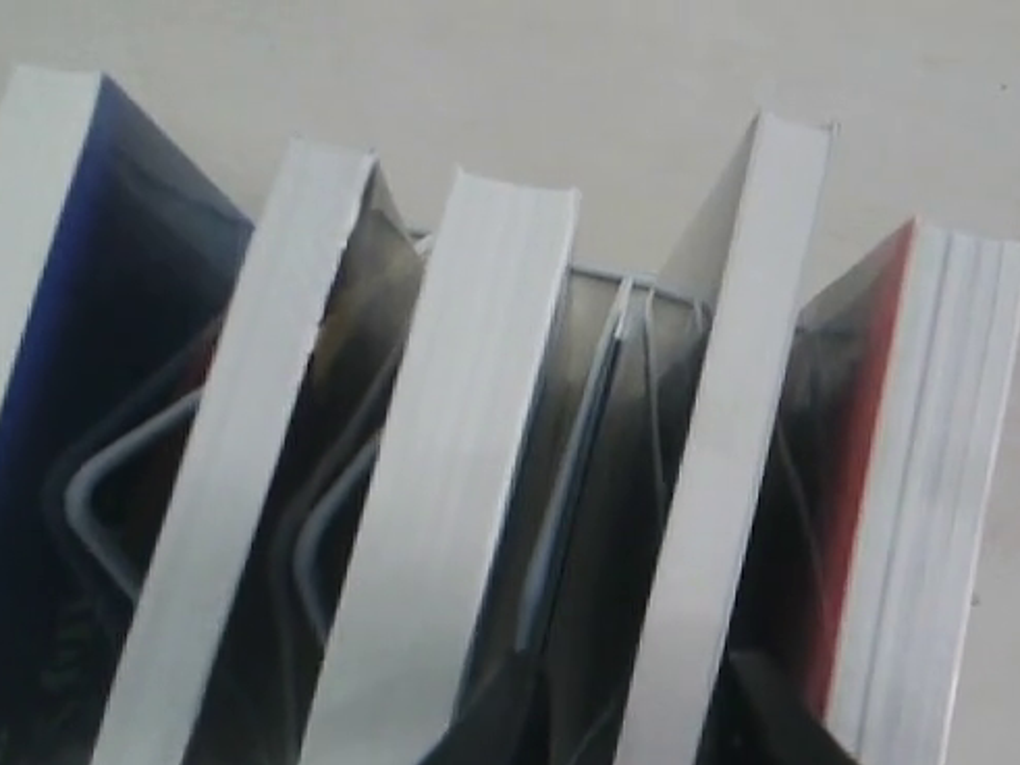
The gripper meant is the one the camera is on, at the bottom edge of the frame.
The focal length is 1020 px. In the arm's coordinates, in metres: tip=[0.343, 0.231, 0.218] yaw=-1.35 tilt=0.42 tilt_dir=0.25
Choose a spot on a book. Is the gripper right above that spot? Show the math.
Book: pixel (487, 312)
Where the gripper would land: (638, 708)
Gap right in the picture ≈ -0.020 m
Gap up in the picture ≈ 0.052 m
Picture right, in the arm's axes = (cos(yaw), sin(yaw)) = (cos(-1.35), sin(-1.35)) = (0.219, -0.976)
Picture up, in the arm's axes = (-sin(yaw), cos(yaw)) = (0.976, 0.219)
Move = gap right × picture right + gap up × picture up = -0.020 × (0.219, -0.976) + 0.052 × (0.976, 0.219) = (0.046, 0.031) m
Target = tip + move = (0.343, 0.231) + (0.046, 0.031) = (0.389, 0.262) m
Length of the move = √(0.046² + 0.031²) = 0.055 m
Lined up (within 0.02 m)? 0.055 ≥ 0.02, so no
